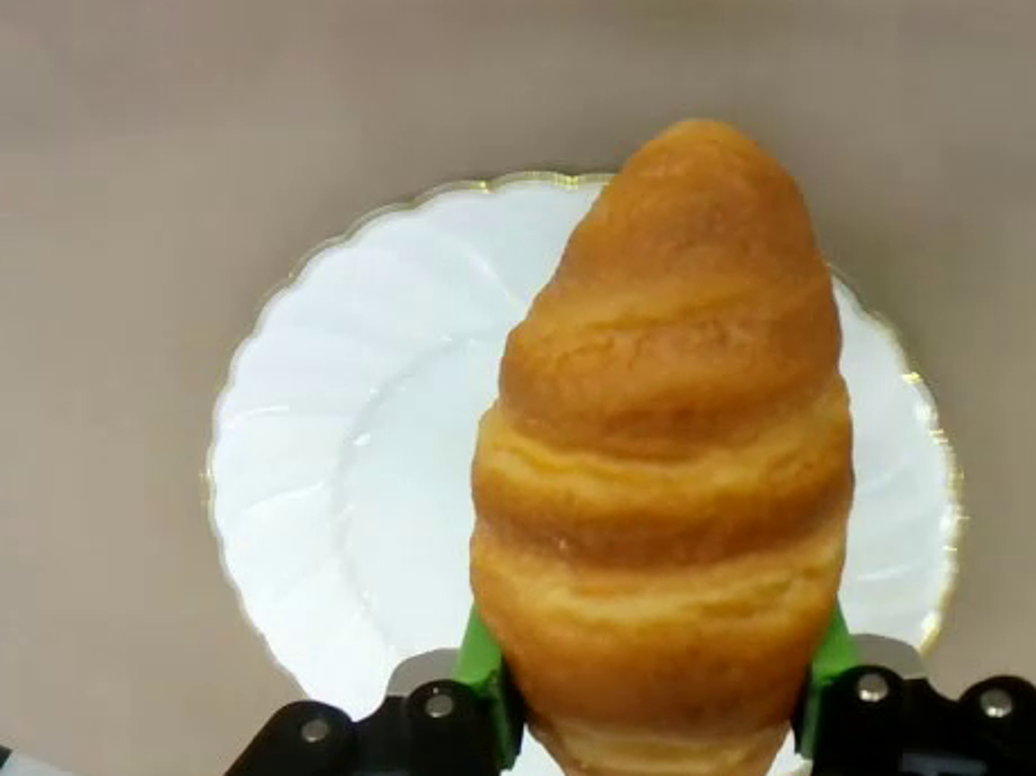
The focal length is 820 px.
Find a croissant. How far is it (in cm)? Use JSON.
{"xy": [664, 470], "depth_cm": 10.9}
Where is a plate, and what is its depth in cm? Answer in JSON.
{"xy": [341, 495], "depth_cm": 22.7}
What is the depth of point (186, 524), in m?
0.252
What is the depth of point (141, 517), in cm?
25.4
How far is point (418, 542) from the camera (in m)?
0.232
